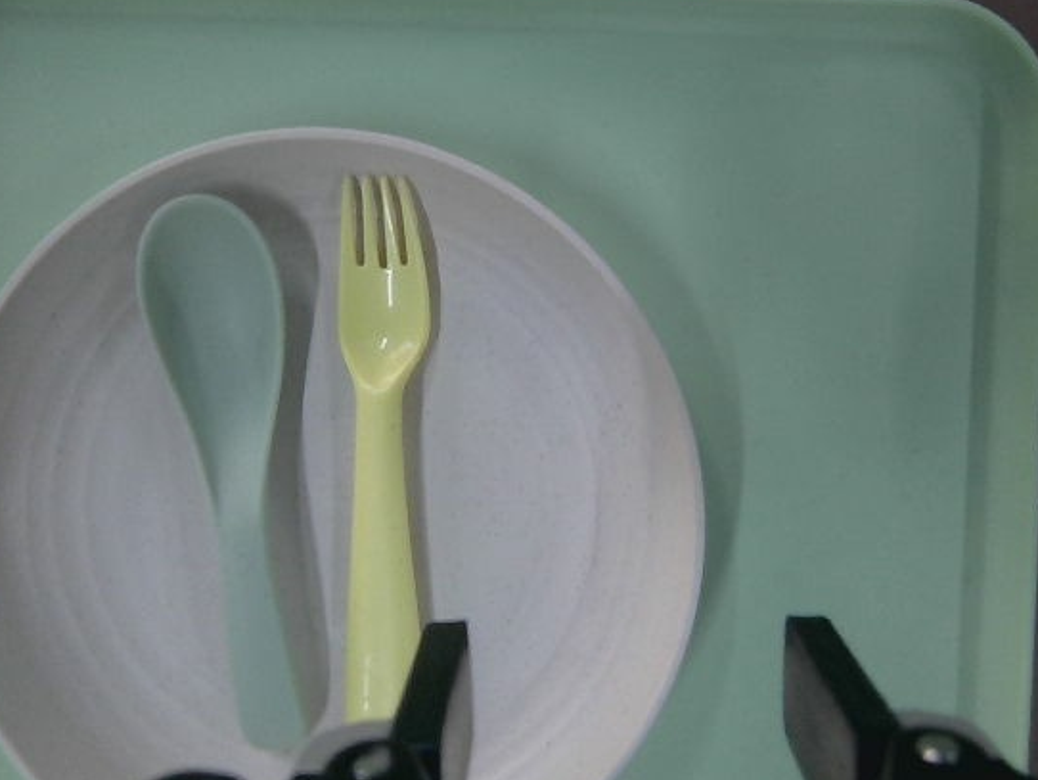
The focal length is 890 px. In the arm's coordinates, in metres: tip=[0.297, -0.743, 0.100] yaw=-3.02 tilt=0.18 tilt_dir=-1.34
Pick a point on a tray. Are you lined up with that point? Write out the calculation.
Tray: pixel (809, 175)
Where the gripper would land: (613, 582)
Offset right in the picture ≈ 0.058 m
Offset up in the picture ≈ 0.110 m
Picture right, in the arm's axes = (cos(yaw), sin(yaw)) = (cos(-3.02), sin(-3.02)) = (-0.993, -0.121)
Picture up, in the arm's axes = (-sin(yaw), cos(yaw)) = (0.121, -0.993)
Move = offset right * picture right + offset up * picture up = 0.058 * (-0.993, -0.121) + 0.110 * (0.121, -0.993) = (-0.044, -0.116) m
New position = tip + move = (0.297, -0.743) + (-0.044, -0.116) = (0.253, -0.859) m
Length of the move = sqrt((-0.044)^2 + (-0.116)^2) = 0.124 m
Lined up (within 0.02 m)? 0.124 >= 0.02, so no
